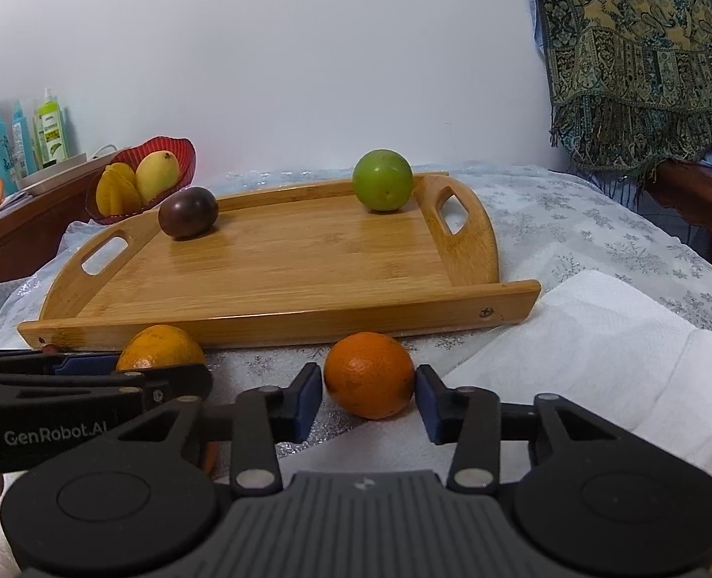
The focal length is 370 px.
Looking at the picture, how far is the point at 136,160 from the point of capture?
615 mm

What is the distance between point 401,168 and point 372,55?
0.460m

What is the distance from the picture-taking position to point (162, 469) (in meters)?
0.056

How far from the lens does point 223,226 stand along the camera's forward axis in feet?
1.226

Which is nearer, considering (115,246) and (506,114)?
(115,246)

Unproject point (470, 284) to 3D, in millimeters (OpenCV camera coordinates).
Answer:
(66, -2, 210)

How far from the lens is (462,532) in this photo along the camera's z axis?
4.4 cm

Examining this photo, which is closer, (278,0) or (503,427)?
(503,427)

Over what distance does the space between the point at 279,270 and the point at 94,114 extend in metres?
0.826

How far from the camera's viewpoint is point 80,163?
55.3 cm

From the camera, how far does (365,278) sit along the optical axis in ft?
0.814

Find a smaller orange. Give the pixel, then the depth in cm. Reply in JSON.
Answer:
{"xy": [369, 374], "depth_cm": 13.3}

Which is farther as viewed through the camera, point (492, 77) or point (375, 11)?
point (492, 77)

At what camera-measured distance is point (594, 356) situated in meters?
0.167

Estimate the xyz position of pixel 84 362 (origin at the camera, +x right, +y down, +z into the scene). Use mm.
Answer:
(-144, 39, 157)

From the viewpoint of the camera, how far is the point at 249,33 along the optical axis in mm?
605

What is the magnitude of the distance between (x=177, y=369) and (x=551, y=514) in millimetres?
150

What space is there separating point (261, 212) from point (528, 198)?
0.305 metres

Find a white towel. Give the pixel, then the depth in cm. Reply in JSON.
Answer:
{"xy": [621, 353], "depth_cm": 16.4}
